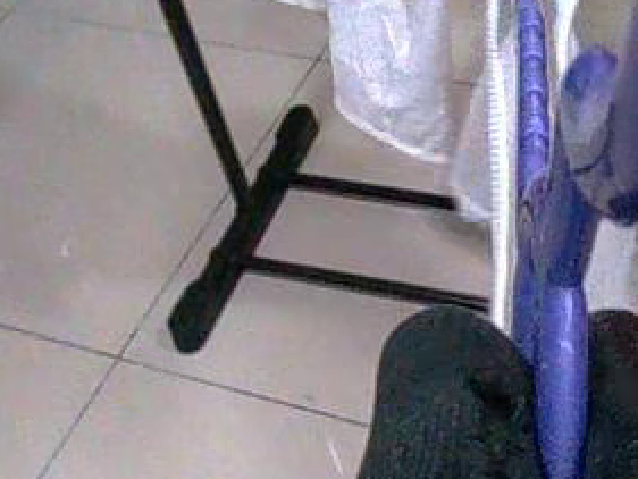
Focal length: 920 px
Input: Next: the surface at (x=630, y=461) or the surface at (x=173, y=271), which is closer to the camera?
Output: The surface at (x=630, y=461).
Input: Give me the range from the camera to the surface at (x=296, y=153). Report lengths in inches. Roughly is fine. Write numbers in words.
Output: Forty-five inches.
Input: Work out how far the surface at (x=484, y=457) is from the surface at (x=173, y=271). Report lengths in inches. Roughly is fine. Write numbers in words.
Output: Forty-one inches.
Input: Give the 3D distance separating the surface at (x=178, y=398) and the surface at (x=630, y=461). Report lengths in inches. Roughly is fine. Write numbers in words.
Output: Thirty-seven inches.
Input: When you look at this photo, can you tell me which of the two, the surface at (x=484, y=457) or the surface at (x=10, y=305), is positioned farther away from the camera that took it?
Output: The surface at (x=10, y=305).
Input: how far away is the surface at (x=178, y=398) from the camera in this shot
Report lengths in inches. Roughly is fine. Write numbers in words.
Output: Thirty-nine inches.
